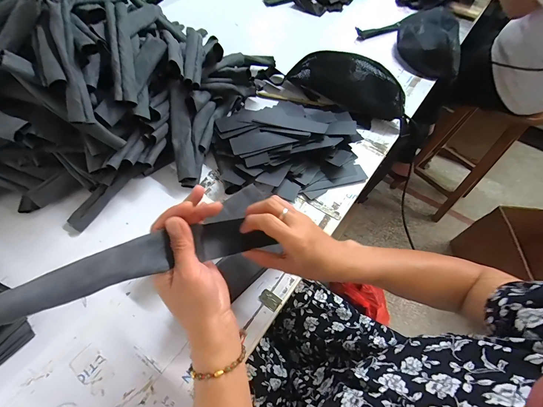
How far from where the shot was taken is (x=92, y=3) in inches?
19.12

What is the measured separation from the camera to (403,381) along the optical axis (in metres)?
0.270

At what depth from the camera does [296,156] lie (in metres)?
0.527

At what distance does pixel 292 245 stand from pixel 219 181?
27.8cm

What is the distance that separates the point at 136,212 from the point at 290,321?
367mm

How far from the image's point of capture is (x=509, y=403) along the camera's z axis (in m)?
0.207

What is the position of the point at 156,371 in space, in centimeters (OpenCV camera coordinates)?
(-15.4, 22.6, 37.0)

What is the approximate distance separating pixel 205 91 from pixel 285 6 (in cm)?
67.5

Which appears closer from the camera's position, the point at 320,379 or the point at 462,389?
the point at 462,389

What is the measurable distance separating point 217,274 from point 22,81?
1.345 ft

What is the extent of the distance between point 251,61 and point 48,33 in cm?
44.3

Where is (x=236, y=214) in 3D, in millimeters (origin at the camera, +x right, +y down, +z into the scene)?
(-57, 18, 449)

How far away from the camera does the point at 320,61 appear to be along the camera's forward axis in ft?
2.123

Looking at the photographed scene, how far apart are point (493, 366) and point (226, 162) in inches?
18.32

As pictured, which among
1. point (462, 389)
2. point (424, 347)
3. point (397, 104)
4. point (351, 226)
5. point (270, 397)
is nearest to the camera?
point (462, 389)

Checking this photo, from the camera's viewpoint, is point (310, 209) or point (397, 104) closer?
point (310, 209)

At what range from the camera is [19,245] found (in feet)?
1.520

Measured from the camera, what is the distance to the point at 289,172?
52.8 cm

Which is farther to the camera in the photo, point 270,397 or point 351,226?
point 351,226

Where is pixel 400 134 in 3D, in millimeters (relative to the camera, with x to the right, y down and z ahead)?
(287, -155, 615)

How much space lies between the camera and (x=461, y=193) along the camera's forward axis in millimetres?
1293

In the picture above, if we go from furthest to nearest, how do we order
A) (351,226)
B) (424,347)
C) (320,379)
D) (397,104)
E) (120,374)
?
(351,226)
(397,104)
(320,379)
(120,374)
(424,347)

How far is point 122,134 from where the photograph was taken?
48.4cm
